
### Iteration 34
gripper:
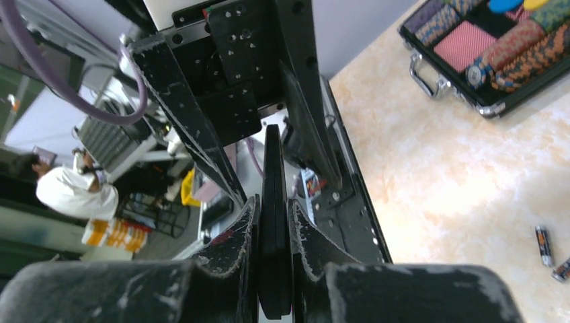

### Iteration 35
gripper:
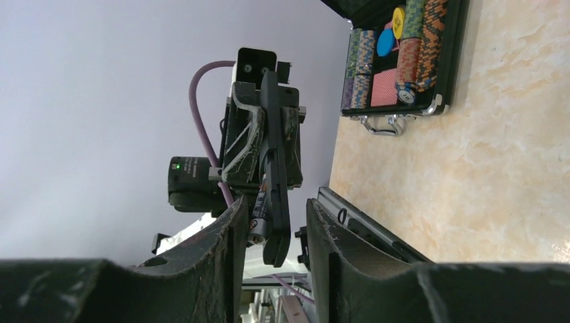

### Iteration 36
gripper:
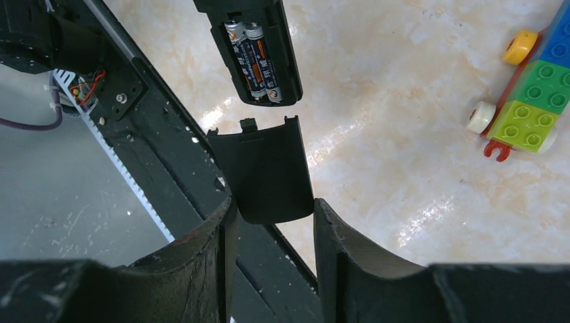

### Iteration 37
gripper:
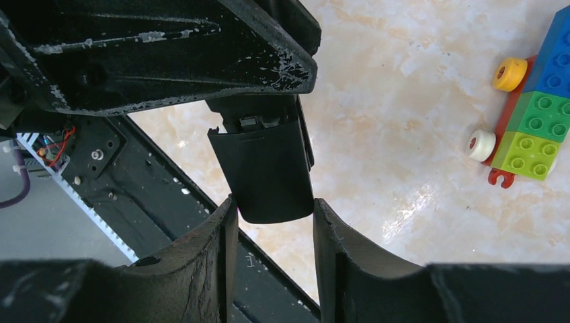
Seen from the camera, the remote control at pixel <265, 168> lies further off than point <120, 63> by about 1.4 inches.
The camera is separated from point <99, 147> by 14.0 inches.
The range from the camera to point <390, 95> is 11.2 inches.
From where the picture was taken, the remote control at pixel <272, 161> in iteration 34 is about 6.4 inches away.
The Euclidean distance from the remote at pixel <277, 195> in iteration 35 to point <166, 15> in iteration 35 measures 27.1 inches.
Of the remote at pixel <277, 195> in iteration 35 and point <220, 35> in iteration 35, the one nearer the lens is the remote at pixel <277, 195> in iteration 35.
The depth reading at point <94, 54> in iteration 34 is 27.2 inches.
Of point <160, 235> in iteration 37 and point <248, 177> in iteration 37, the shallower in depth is point <248, 177> in iteration 37.
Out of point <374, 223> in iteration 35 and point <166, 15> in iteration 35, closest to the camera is point <374, 223> in iteration 35.
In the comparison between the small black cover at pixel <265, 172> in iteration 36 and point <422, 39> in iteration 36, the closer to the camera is the small black cover at pixel <265, 172> in iteration 36.
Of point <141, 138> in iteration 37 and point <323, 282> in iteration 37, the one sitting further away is point <141, 138> in iteration 37.
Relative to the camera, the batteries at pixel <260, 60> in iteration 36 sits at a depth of 5.5 inches.
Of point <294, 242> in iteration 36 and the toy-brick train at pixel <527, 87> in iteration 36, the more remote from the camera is point <294, 242> in iteration 36.
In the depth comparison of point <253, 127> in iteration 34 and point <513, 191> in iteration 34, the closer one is point <253, 127> in iteration 34.
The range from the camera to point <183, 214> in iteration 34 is 125.2 inches.
